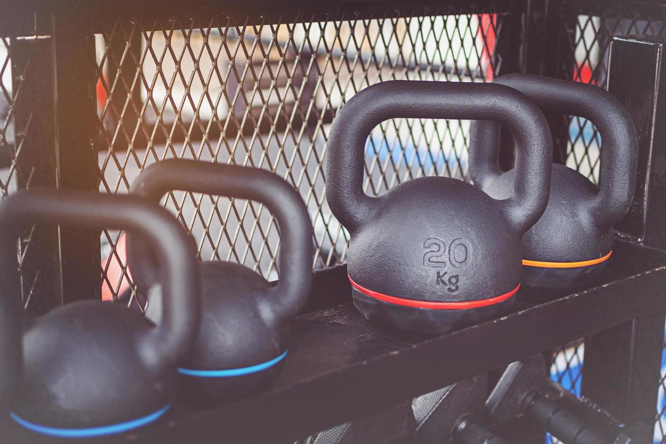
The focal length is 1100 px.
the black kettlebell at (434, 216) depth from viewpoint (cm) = 113
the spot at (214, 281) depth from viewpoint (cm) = 106
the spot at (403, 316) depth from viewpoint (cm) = 115
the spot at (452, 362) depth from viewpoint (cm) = 116
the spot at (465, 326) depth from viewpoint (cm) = 116
